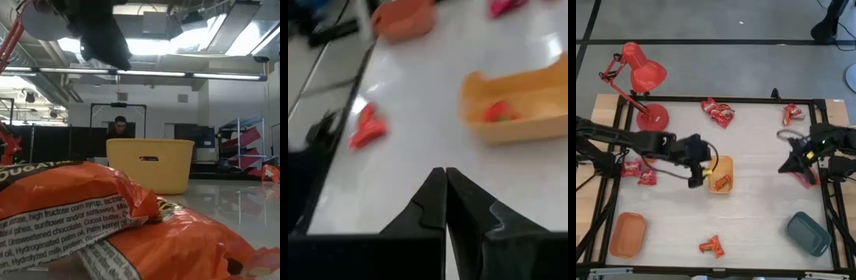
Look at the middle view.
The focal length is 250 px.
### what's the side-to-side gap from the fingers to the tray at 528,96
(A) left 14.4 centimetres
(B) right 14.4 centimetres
B

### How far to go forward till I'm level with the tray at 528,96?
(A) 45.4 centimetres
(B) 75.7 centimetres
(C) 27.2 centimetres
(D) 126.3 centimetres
C

